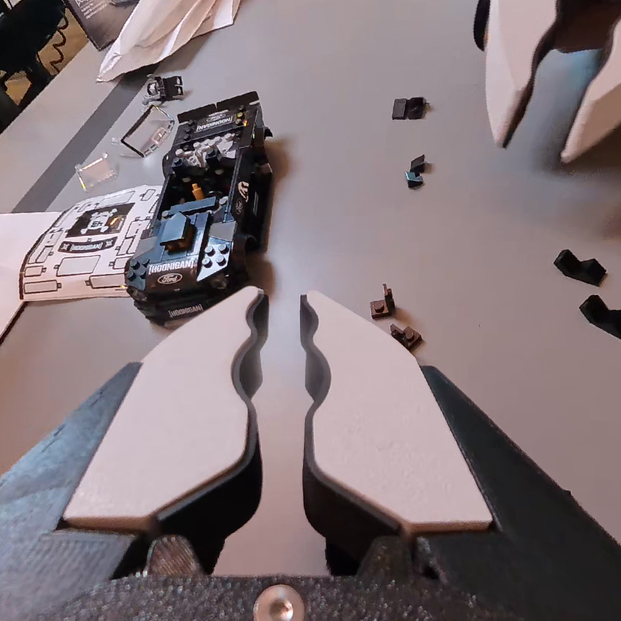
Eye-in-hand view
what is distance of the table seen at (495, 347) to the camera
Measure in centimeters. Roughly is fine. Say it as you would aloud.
Eighteen centimetres

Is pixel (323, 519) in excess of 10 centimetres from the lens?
No

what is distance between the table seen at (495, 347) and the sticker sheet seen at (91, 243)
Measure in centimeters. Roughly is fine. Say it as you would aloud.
Twenty-six centimetres

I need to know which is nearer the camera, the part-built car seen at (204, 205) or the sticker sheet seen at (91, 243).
The part-built car

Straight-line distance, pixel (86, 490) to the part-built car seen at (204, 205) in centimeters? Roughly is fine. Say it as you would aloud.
Twenty-one centimetres

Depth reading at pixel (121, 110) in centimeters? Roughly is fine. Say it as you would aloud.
Forty-two centimetres

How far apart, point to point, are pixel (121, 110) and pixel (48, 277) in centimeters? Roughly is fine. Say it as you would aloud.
Twenty-three centimetres

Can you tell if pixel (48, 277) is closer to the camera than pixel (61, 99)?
Yes

